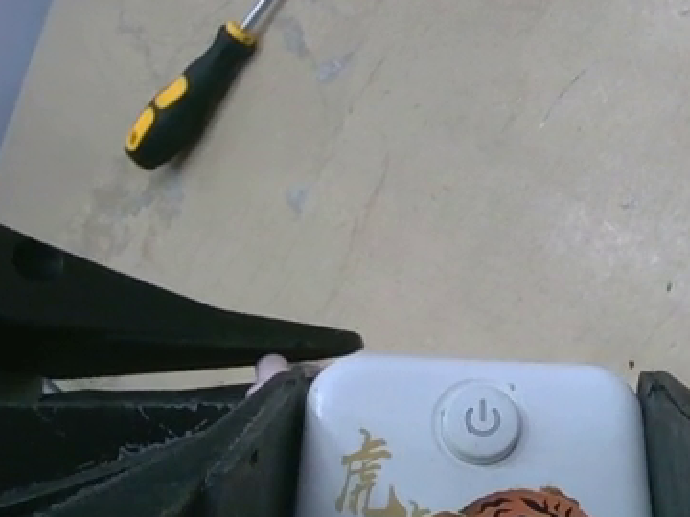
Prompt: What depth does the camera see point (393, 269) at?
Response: 385 millimetres.

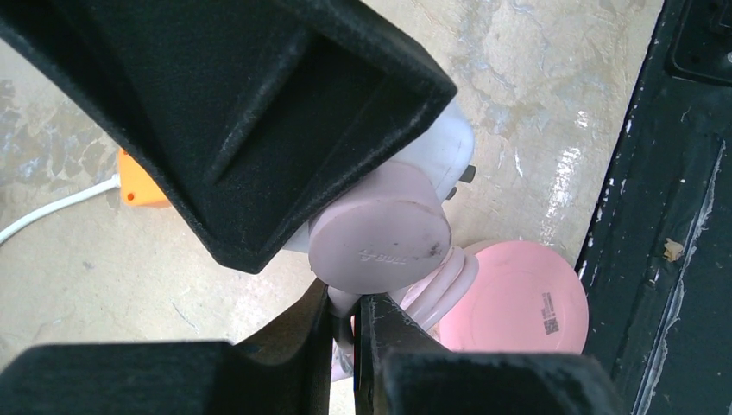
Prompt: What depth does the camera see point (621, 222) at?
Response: 265 millimetres.

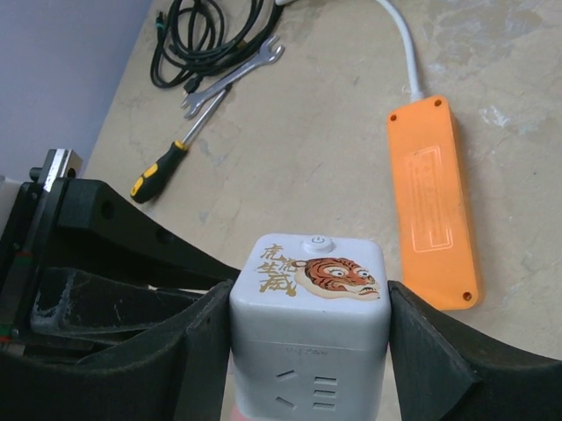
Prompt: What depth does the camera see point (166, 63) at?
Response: 598 millimetres.

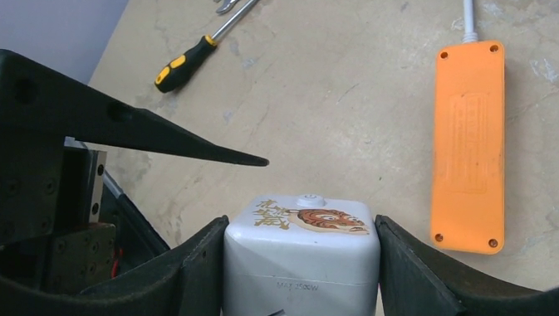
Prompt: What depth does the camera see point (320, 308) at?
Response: 121 millimetres.

